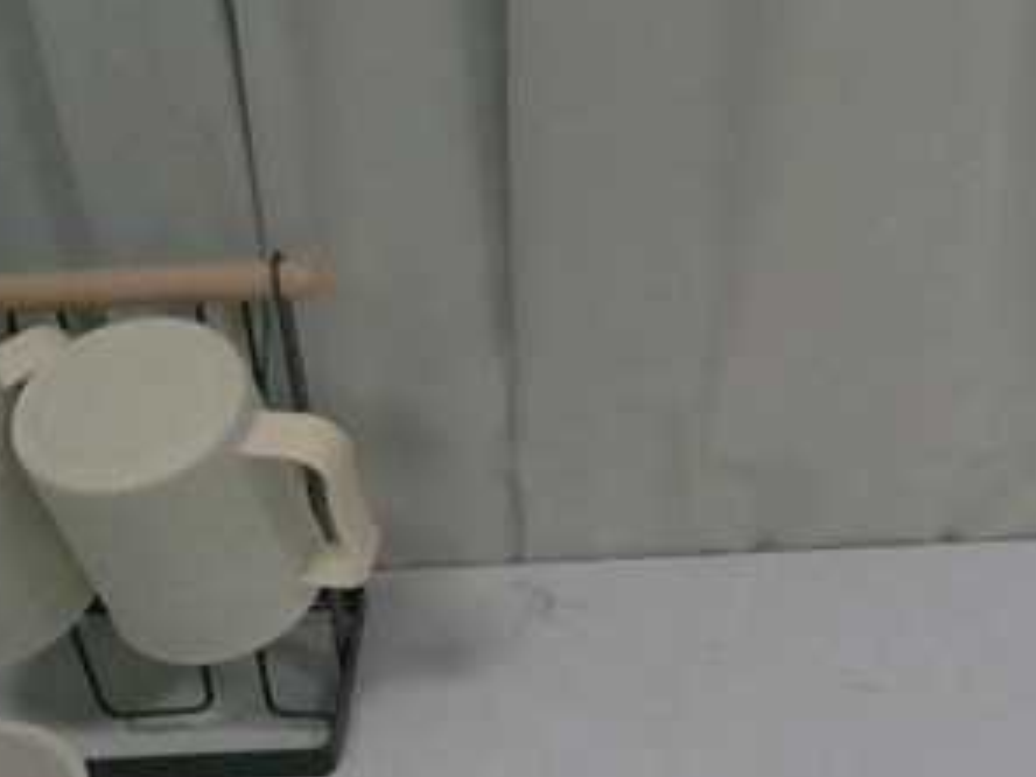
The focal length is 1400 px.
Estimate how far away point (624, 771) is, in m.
0.525
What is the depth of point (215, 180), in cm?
51.7
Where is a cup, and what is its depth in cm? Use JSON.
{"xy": [169, 474], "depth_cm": 42.1}
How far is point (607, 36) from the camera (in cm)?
50.0
